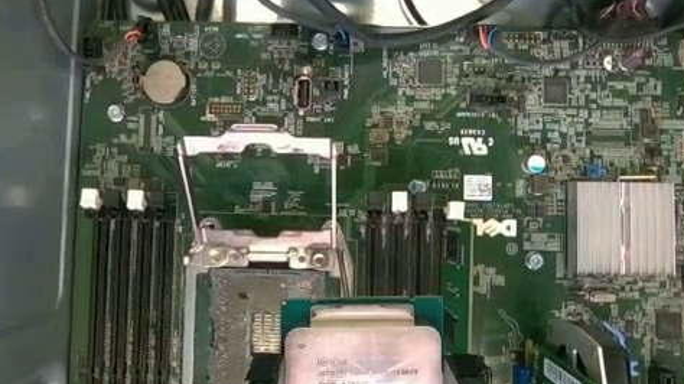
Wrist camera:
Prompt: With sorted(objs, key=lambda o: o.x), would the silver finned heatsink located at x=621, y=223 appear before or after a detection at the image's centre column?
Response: after

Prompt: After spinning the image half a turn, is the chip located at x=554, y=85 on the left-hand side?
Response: yes

